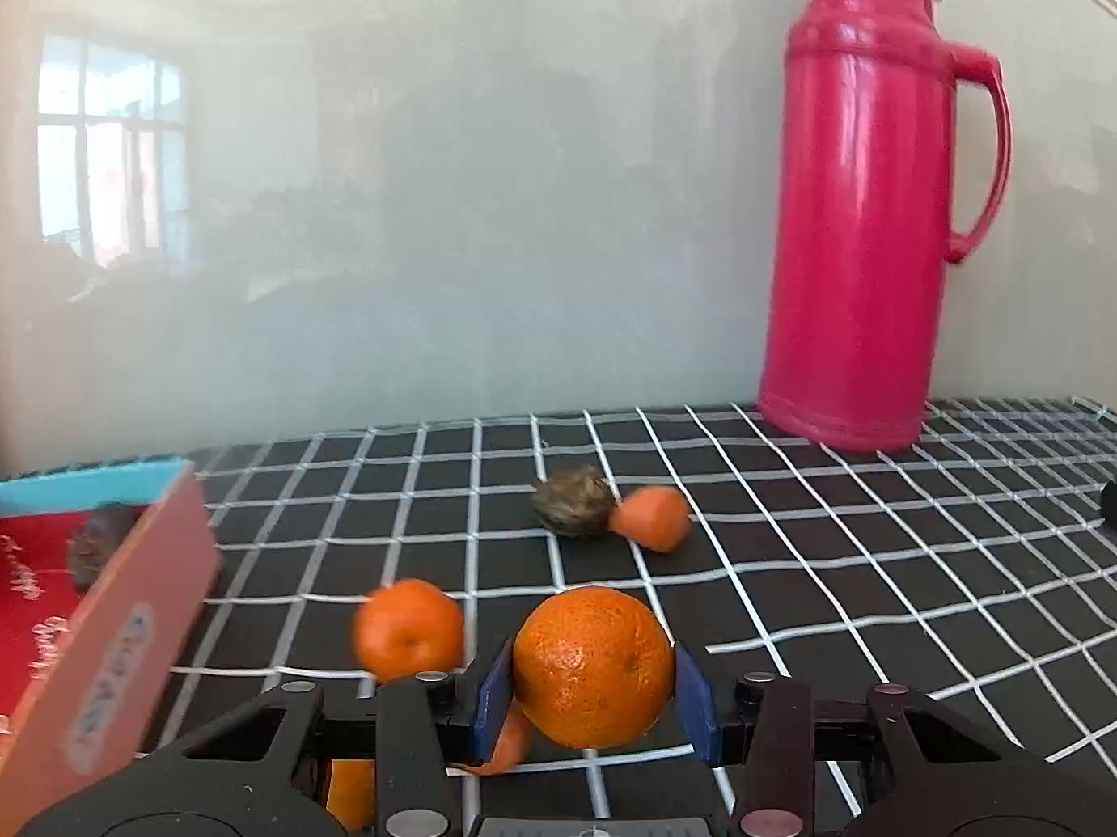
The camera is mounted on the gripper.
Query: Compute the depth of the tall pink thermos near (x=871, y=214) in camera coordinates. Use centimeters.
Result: Around 33.5 centimeters.
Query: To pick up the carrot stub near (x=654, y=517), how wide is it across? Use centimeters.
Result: Probably around 3.6 centimeters.
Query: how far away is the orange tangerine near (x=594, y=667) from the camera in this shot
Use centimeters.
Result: Roughly 12.1 centimeters from the viewpoint.
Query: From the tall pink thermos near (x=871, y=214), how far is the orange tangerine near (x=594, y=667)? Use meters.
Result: Around 0.359 meters, point to point.
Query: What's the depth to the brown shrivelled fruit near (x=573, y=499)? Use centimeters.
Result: Close to 29.3 centimeters.
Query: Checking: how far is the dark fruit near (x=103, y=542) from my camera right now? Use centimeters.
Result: Around 21.9 centimeters.
